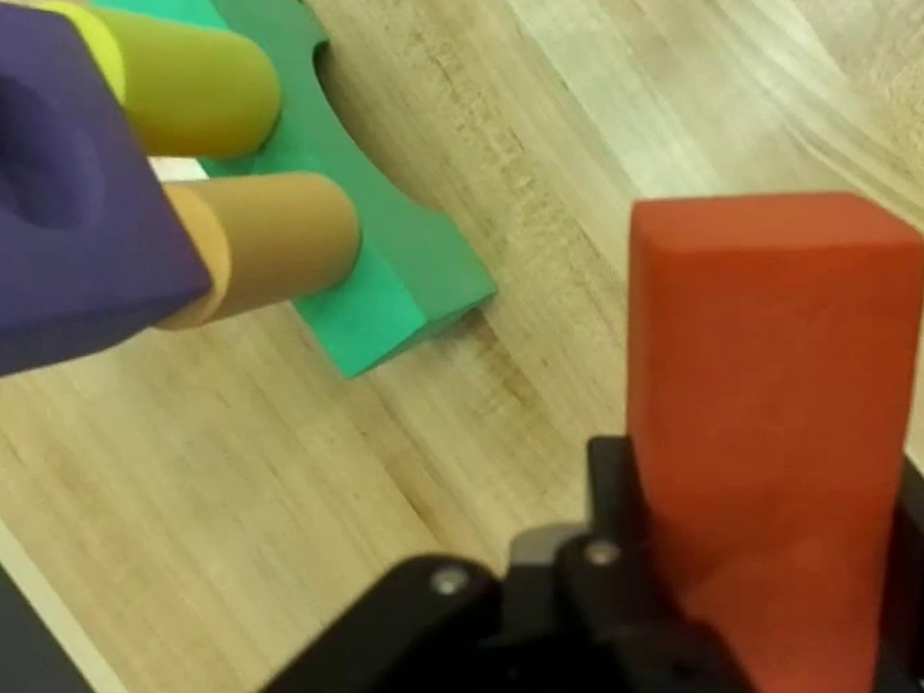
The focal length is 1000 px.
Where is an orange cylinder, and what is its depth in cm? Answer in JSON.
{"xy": [284, 237], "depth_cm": 27.7}
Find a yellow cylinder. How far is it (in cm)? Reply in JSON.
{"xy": [201, 88], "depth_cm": 27.9}
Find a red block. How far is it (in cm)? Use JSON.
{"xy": [771, 366], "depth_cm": 13.6}
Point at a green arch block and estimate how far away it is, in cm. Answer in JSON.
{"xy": [394, 229], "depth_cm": 34.0}
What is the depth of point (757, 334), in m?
0.13
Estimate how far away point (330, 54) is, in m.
0.39
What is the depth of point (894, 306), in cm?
13.4
